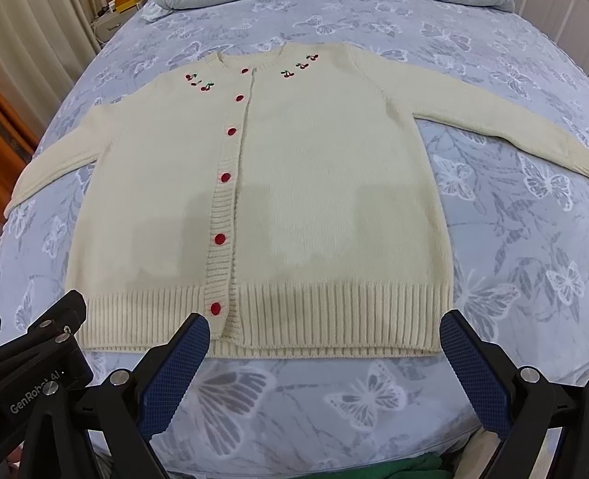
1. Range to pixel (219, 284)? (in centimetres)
28.3 cm
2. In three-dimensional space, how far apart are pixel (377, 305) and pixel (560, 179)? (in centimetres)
38.0 cm
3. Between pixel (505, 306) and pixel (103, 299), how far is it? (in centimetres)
47.6 cm
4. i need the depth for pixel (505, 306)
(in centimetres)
24.7 cm
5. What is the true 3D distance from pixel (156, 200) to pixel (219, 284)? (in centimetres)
15.7 cm
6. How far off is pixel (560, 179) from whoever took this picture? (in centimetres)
30.7 cm
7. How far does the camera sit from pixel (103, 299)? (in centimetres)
30.2 cm
